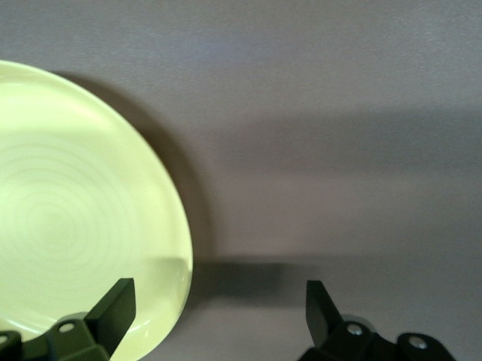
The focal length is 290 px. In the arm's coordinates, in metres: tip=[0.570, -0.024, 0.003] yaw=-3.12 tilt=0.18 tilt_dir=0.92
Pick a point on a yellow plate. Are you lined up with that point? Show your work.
Yellow plate: pixel (93, 216)
Where the gripper would land: (225, 280)
Offset right in the picture: about -0.074 m
Offset up in the picture: about 0.040 m
Picture right, in the arm's axes = (cos(yaw), sin(yaw)) = (cos(-3.12), sin(-3.12)) = (-1.000, -0.022)
Picture up, in the arm's axes = (-sin(yaw), cos(yaw)) = (0.022, -1.000)
Move = offset right * picture right + offset up * picture up = -0.074 * (-1.000, -0.022) + 0.040 * (0.022, -1.000) = (0.075, -0.038) m
New position = tip + move = (0.570, -0.024) + (0.075, -0.038) = (0.645, -0.062) m
Distance to move = sqrt(0.075^2 + (-0.038)^2) = 0.084 m
Lined up (within 0.02 m)? 0.084 >= 0.02, so no
